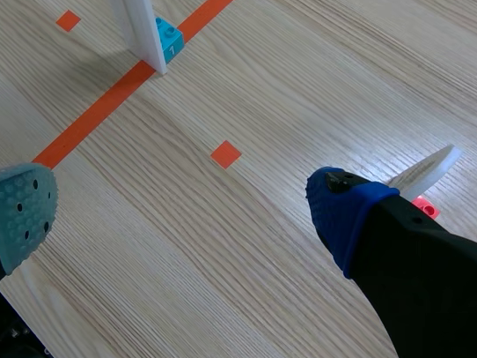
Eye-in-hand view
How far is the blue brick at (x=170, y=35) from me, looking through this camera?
roughly 31.8 centimeters
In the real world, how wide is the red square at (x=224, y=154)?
roughly 1.9 centimeters
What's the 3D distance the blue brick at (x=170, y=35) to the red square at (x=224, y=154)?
roughly 12.3 centimeters
